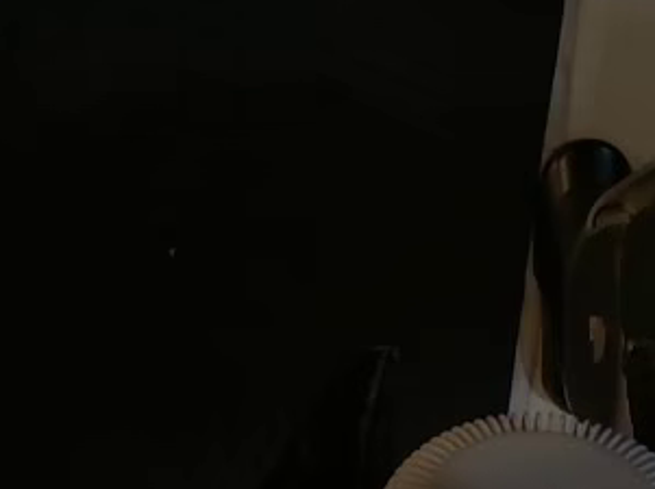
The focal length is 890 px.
### Find the real distance, not the image one, between the point at (371, 105) and the point at (643, 94).
(1) 184 mm (2) 111 mm
1

### Find the real distance, not the image one, between the point at (529, 383) and the point at (551, 153).
(1) 174 mm (2) 322 mm
1

### Find the real distance, not the image one, between the point at (471, 22) and the point at (310, 198).
(1) 161 mm (2) 79 mm
1

### How far from the camera would you say the point at (643, 94) is?
(1) 837 mm (2) 1766 mm (3) 577 mm (4) 1216 mm
3

### What depth would a depth sensor at the camera report for the point at (329, 48)?
(1) 894 mm (2) 598 mm (3) 399 mm
2

### Can you tell how far the point at (310, 198) is from the camera?
(1) 621 mm (2) 1201 mm (3) 2325 mm
1

